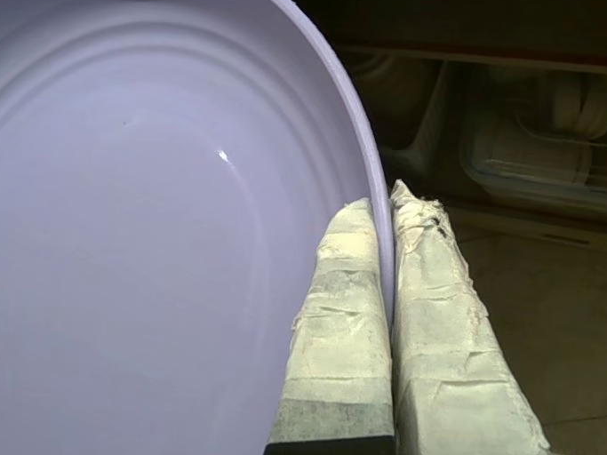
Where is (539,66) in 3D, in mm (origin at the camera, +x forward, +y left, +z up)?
(544, -230, 157)

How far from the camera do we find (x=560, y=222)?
0.861 meters

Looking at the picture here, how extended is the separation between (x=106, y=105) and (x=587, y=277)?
931 millimetres

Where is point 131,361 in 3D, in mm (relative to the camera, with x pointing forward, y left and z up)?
(175, 52, -41)

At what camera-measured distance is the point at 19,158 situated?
0.197m

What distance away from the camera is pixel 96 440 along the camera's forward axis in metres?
0.173

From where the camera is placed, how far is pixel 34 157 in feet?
0.642

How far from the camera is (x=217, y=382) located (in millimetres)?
162

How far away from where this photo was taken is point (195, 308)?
16.9cm

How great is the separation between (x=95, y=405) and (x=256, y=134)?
9.6 cm

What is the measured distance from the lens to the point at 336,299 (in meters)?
0.099

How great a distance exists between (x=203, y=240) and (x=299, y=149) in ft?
0.132

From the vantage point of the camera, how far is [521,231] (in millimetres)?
919

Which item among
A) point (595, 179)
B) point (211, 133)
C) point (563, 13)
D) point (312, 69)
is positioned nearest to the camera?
point (312, 69)

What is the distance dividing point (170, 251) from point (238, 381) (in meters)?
0.045

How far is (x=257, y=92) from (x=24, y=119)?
0.284 ft

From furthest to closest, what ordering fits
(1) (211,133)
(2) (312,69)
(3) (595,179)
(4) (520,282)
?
(4) (520,282)
(3) (595,179)
(1) (211,133)
(2) (312,69)

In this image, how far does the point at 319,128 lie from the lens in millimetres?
152

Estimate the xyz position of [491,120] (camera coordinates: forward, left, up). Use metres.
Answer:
(0.751, -0.251, 0.143)

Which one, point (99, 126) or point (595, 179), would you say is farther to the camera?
point (595, 179)

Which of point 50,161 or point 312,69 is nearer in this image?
point 312,69

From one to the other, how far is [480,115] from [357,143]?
2.234 feet

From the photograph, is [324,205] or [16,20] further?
[16,20]
